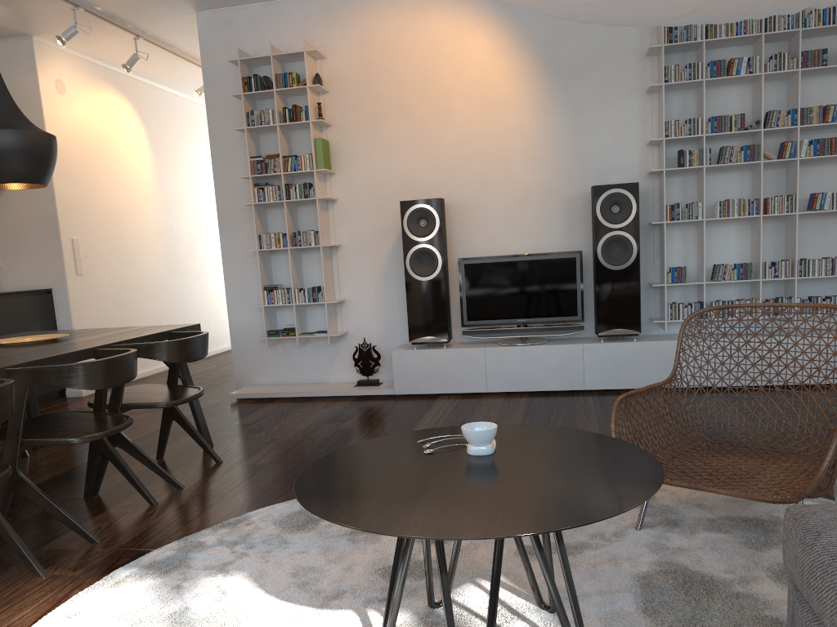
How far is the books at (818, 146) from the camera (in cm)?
442.5
